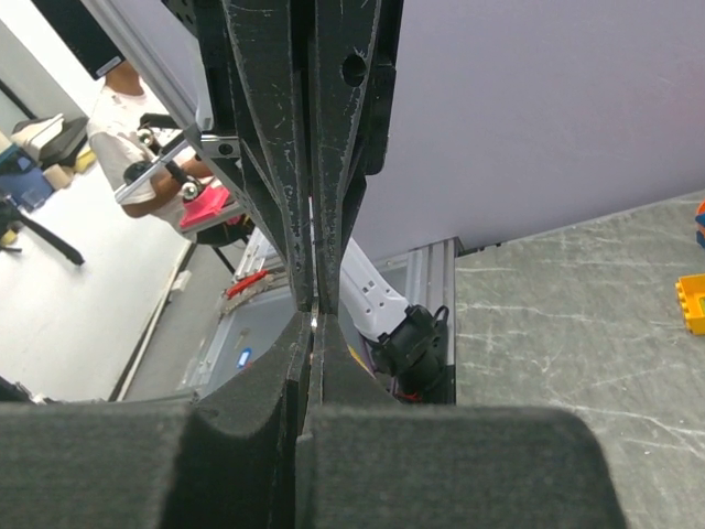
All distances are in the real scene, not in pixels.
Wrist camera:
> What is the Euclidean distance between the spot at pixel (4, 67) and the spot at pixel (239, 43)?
3.43 m
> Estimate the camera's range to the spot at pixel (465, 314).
0.76 m
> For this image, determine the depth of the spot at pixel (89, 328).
2.51 m
